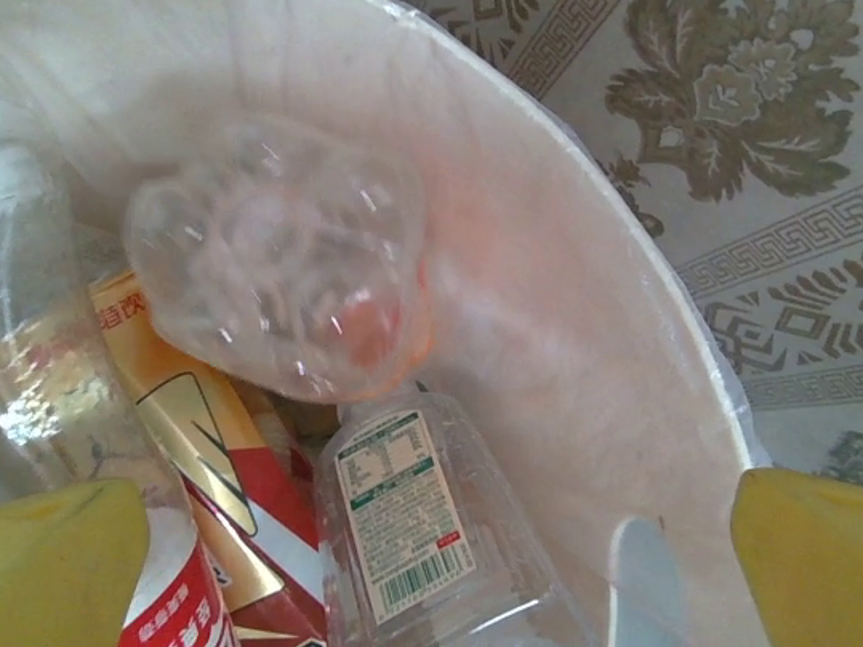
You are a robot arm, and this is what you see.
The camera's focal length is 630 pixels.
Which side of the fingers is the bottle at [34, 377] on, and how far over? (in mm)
That's 96 mm left.
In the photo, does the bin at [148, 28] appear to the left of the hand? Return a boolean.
True
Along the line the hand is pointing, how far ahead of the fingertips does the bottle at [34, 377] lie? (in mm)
I'd say 54 mm.
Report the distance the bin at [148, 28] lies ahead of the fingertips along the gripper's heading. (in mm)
Approx. 88 mm.
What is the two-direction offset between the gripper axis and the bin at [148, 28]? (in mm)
It's 68 mm left and 60 mm up.
